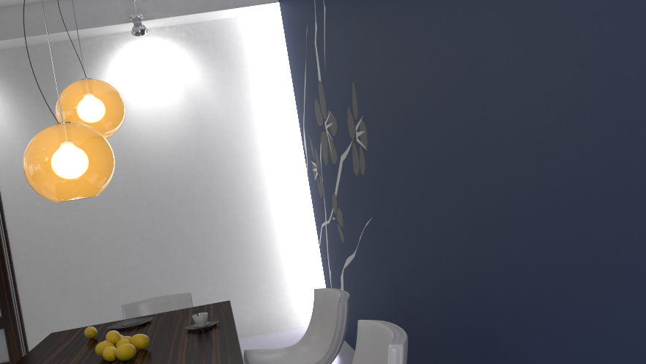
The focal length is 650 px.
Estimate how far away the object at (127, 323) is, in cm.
383.4
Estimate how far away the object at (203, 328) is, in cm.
340.3
